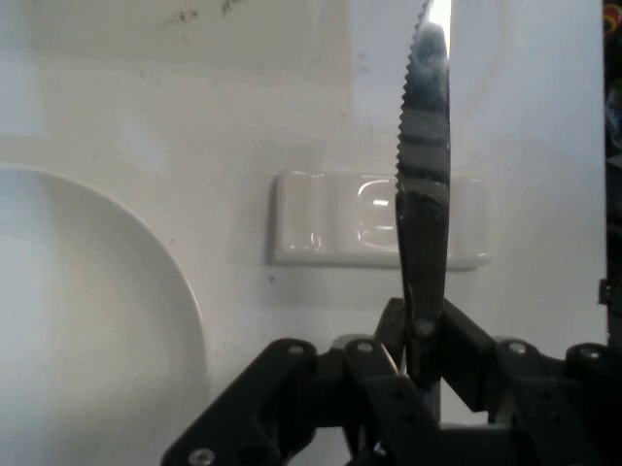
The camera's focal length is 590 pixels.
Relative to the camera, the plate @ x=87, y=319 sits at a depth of 10.7 inches.
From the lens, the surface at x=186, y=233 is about 11.2 inches away.
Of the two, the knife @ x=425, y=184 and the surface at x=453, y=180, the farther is the surface at x=453, y=180.
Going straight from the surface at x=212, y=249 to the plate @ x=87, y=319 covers 2.6 inches.
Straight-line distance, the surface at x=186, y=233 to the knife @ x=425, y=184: 6.0 inches.
